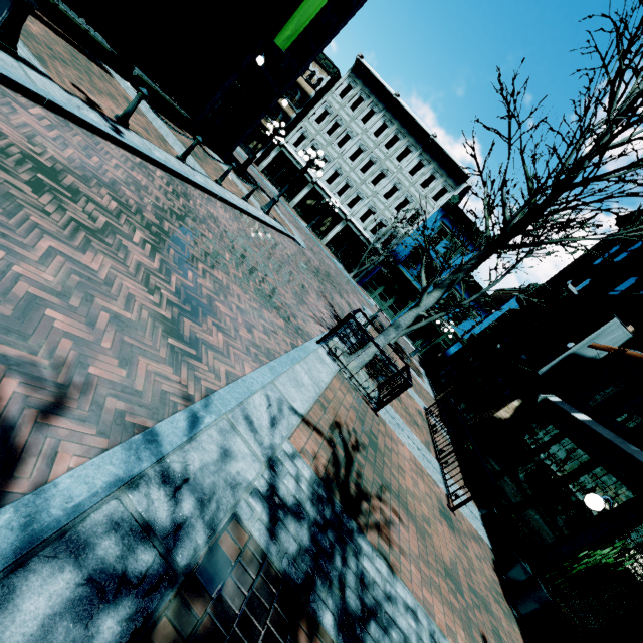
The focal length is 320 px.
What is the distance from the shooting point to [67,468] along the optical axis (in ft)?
6.38

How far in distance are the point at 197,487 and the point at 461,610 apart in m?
4.19

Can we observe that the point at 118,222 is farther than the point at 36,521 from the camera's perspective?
Yes

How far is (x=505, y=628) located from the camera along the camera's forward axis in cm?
488

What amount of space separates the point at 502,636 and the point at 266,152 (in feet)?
126

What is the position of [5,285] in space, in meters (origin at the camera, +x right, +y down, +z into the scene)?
(-2.40, -0.27, 2.44)

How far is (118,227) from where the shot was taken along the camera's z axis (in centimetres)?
427

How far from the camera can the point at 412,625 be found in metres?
3.20

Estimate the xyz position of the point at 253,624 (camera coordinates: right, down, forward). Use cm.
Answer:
(-43, 193, 205)

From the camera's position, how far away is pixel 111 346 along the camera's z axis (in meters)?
2.84

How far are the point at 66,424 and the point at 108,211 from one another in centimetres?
336

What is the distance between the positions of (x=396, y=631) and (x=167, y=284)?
451 cm

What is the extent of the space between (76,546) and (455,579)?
16.9 ft

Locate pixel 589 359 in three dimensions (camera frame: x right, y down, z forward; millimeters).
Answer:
(8868, 1248, 10648)

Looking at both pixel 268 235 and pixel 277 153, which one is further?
pixel 277 153

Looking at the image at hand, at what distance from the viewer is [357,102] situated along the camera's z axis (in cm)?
3017

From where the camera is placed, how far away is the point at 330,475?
393 centimetres

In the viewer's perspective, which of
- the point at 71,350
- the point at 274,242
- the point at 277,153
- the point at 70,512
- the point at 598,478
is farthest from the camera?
the point at 277,153

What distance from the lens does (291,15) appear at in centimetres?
1269

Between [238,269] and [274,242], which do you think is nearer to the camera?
[238,269]

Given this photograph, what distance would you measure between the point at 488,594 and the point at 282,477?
4704 mm

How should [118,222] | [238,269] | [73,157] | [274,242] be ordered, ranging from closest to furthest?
[118,222] < [73,157] < [238,269] < [274,242]

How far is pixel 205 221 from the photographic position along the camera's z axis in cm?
743
